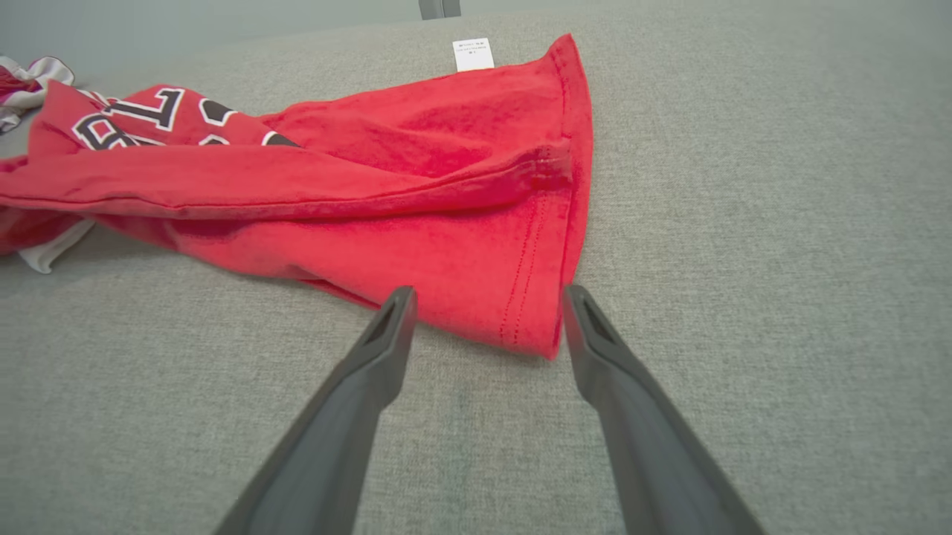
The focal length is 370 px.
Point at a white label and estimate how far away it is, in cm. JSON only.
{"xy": [474, 54], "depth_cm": 25.9}
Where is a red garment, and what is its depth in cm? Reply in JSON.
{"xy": [421, 192], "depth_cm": 16.8}
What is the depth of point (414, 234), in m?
0.168
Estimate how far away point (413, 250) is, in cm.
16.3
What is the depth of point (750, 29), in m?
0.284
